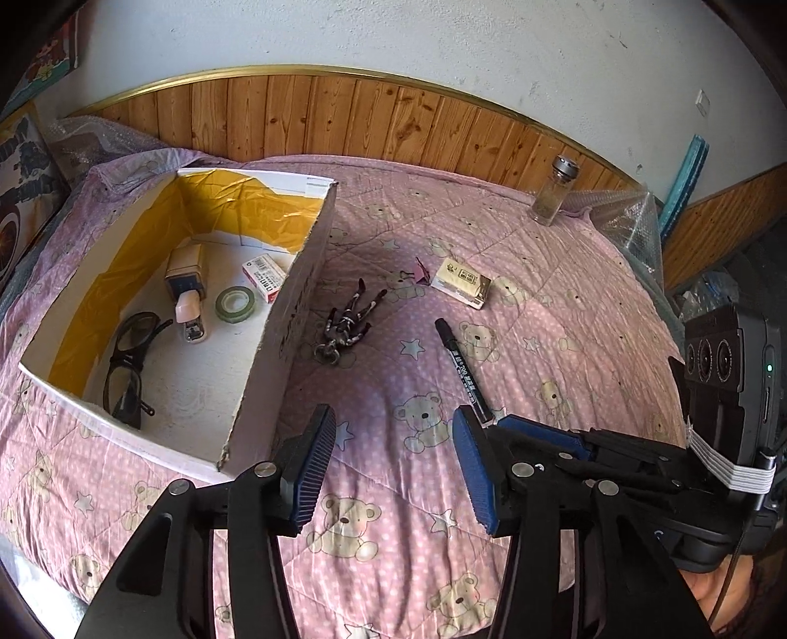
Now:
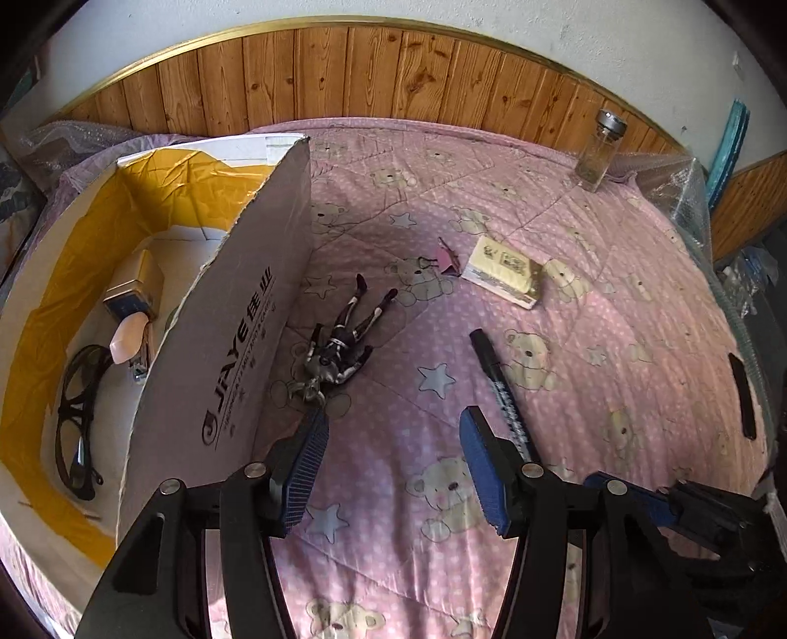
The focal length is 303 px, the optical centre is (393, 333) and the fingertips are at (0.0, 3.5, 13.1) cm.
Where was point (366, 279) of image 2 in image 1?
[365, 283]
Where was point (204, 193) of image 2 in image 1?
[249, 209]
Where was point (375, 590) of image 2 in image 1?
[373, 486]
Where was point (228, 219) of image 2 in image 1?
[265, 232]
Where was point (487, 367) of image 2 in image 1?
[446, 342]
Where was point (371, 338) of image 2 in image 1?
[369, 319]
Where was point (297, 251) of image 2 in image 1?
[321, 263]
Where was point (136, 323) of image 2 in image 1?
[194, 297]
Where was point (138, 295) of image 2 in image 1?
[197, 276]
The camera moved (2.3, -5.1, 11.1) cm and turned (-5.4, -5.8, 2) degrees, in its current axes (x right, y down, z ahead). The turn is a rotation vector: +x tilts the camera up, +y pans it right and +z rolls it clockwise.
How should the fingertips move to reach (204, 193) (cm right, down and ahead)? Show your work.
Match in image 1: (249, 209)
Lens distortion: too large to triangulate
Estimated depth ≈ 22.4 cm
Right of the camera ≈ -17.9 cm
Down from the camera ≈ -13.3 cm
Offset = (right, down, depth) − fingertips = (-17.9, -13.3, 22.4) − (0.0, 3.5, 13.1) = (-17.9, -16.8, 9.3) cm
Is that point where the fingertips would close? no
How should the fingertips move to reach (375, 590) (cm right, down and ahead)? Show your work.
Match in image 1: (373, 486)
Lens distortion: too large to triangulate
Estimated depth ≈ 14.0 cm
Right of the camera ≈ -1.1 cm
Down from the camera ≈ 16.3 cm
Offset = (right, down, depth) − fingertips = (-1.1, 16.3, 14.0) − (0.0, 3.5, 13.1) = (-1.1, 12.8, 0.9) cm
Is that point where the fingertips would close? no
